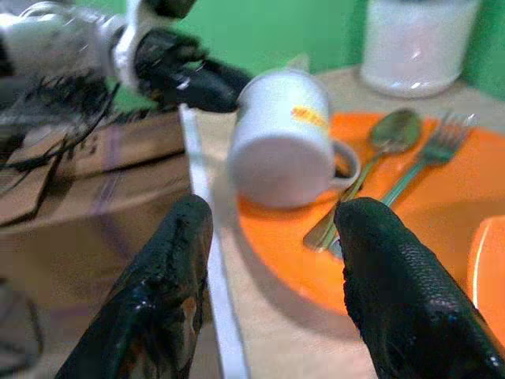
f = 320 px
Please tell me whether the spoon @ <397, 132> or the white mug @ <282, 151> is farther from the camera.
the spoon
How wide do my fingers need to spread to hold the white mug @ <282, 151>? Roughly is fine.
83 mm
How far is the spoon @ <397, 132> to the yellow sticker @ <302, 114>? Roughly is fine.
120 mm
